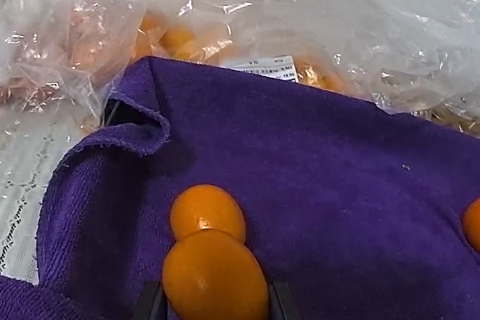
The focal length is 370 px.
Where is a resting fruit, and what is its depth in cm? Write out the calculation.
Pixel: (208, 212)
Edges: (169, 212), (243, 214)
Apparent size = sqrt((243 - 169)**2 + (214 - 212)**2) = 74 px
Real size ~ 3.2 cm
Depth = focal length * real size / apparent size = 370 * 3.2 / 74 = 16.0 cm
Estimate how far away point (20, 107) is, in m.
0.22
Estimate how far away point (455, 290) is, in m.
0.18
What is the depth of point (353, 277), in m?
0.18
